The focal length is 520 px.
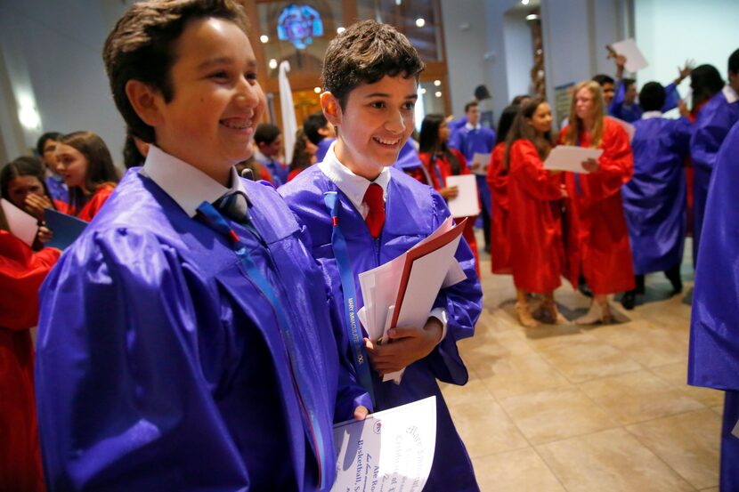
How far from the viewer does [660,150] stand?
169 inches

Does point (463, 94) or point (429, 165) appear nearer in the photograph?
point (429, 165)

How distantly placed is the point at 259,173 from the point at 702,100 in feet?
11.5

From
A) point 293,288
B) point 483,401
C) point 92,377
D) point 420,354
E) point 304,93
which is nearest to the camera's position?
point 92,377

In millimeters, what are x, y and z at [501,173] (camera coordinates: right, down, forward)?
(1125, -614, 4402)

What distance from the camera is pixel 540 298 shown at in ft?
15.4

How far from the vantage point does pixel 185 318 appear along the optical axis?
64 centimetres

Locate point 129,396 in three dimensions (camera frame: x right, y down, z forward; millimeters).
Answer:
(-277, 174, 597)

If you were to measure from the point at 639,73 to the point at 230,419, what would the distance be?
7.46m

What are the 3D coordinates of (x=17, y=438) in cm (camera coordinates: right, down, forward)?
(-119, 65, 174)

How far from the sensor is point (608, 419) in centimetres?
259

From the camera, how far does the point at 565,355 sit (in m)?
3.38

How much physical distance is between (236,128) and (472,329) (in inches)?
30.9

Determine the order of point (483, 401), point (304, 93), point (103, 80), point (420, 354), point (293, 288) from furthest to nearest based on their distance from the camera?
point (304, 93)
point (103, 80)
point (483, 401)
point (420, 354)
point (293, 288)

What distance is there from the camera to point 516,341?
3.73 m

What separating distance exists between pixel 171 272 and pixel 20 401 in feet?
5.06

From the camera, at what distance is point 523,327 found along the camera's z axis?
3988mm

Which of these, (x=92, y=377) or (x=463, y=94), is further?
(x=463, y=94)

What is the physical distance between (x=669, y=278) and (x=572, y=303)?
829 mm

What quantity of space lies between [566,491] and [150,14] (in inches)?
87.0

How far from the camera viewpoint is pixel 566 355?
3381 mm

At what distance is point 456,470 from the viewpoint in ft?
4.19

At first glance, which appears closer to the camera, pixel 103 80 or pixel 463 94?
pixel 103 80
